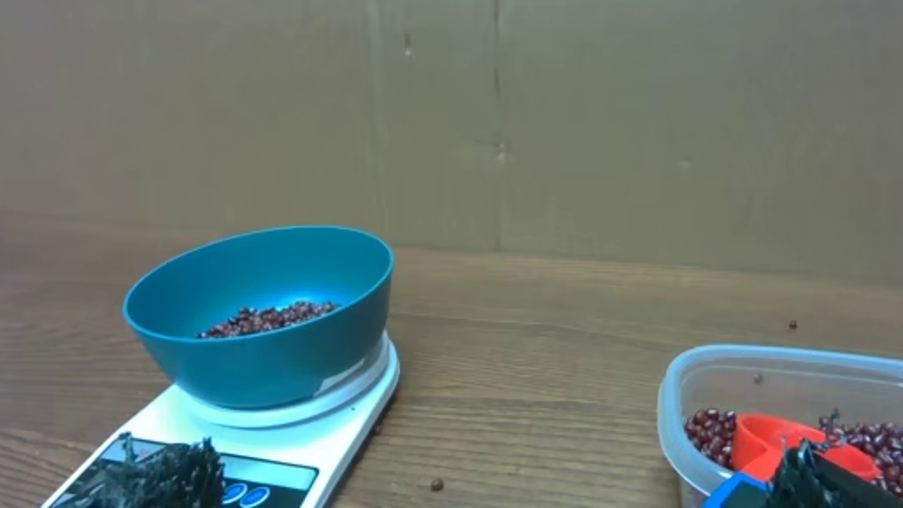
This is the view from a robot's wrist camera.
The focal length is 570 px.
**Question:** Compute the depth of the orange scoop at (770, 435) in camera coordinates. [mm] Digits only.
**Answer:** 303

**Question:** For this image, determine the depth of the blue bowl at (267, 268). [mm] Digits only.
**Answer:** 448

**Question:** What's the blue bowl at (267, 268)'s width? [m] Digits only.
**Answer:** 0.138

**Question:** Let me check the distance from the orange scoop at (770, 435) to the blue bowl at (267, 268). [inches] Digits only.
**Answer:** 14.5

